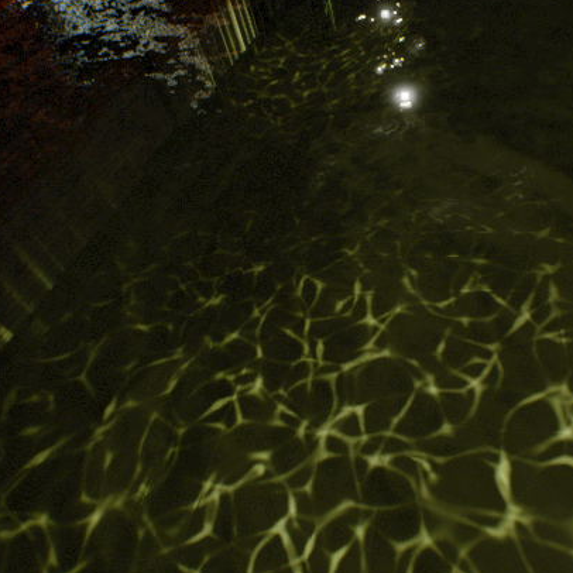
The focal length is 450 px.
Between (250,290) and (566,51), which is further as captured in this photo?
(566,51)

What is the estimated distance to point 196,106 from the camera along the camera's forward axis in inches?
413

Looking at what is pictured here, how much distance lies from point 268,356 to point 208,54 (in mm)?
8345

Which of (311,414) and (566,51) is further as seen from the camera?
(566,51)

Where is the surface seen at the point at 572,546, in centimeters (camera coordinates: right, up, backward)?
(240, -218, -370)

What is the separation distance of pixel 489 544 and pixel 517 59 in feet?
31.3

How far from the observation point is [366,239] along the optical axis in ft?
23.3

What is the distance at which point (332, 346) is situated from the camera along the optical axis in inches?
236

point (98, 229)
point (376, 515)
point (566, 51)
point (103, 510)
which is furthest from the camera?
point (566, 51)

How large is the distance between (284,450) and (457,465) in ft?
6.11

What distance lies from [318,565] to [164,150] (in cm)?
795

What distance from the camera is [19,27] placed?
639 cm

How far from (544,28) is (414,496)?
10.2m

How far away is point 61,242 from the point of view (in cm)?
697

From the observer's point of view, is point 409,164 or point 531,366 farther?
point 409,164

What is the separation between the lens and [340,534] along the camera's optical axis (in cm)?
434

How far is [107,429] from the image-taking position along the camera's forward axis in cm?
560

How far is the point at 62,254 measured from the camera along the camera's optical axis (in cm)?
699

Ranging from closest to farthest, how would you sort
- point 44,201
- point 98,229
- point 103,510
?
1. point 103,510
2. point 44,201
3. point 98,229

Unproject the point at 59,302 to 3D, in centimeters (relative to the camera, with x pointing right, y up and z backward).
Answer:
(-329, -24, -669)

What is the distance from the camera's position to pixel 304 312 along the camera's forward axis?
6.51 metres

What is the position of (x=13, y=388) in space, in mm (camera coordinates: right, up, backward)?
(-3462, -1305, -5859)

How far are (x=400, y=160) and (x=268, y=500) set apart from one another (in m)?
6.60
